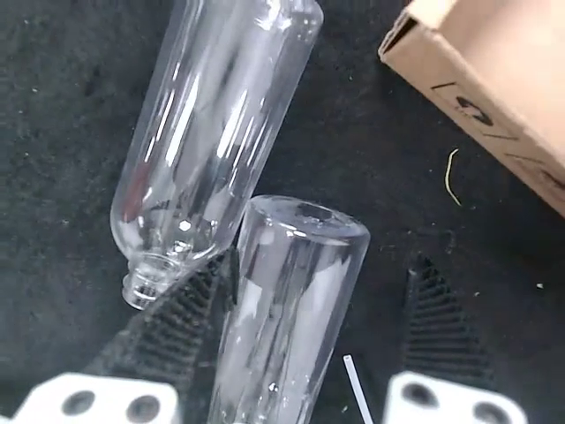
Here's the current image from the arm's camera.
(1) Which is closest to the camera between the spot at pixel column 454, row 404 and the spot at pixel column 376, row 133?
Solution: The spot at pixel column 454, row 404, I think.
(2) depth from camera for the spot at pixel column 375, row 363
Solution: I'd estimate 16.8 centimetres.
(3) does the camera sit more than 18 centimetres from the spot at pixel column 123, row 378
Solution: no
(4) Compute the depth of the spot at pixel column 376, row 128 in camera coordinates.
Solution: Close to 14.5 centimetres.
